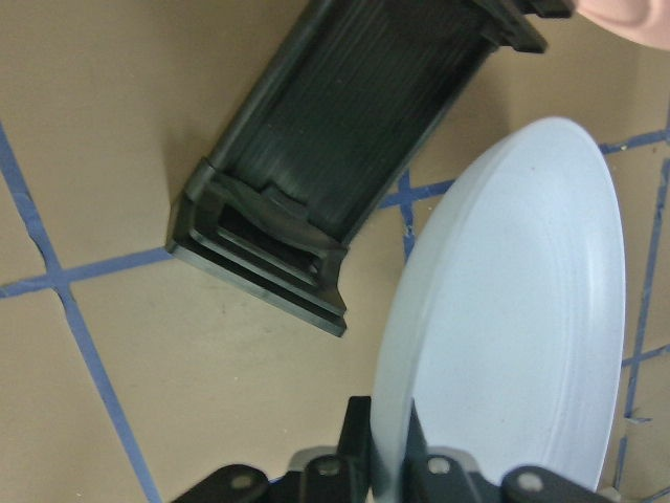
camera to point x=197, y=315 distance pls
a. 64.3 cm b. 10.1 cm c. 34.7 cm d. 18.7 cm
c
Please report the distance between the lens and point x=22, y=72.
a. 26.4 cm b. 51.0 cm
a
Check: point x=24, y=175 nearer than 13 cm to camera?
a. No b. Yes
a
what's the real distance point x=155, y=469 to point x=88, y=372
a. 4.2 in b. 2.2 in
a
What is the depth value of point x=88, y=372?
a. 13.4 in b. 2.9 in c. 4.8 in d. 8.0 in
a
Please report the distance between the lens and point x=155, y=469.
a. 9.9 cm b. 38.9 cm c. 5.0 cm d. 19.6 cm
b
